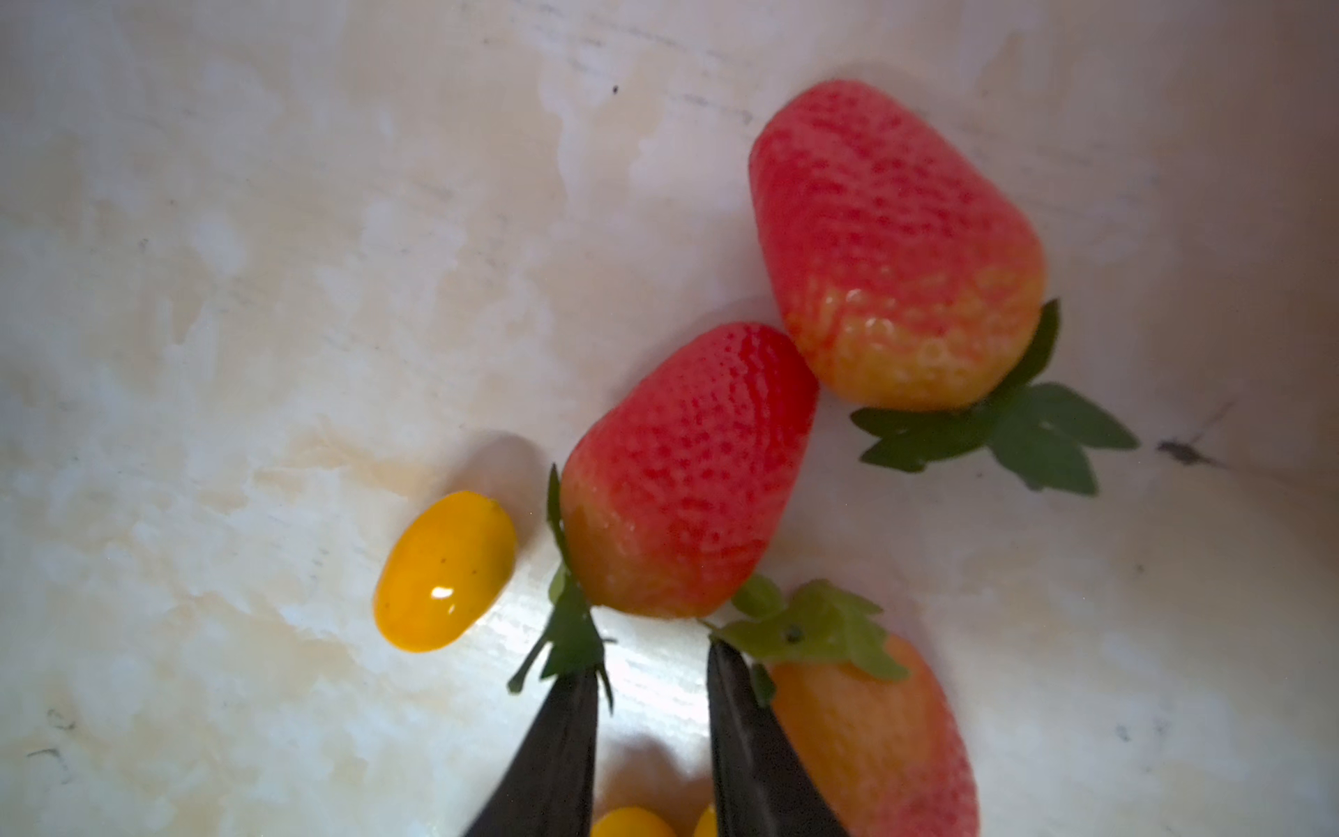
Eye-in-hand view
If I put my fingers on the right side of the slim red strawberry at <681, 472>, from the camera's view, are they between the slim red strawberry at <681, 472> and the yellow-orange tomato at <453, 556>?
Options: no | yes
no
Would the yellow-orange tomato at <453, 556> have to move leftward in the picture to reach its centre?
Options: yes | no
no
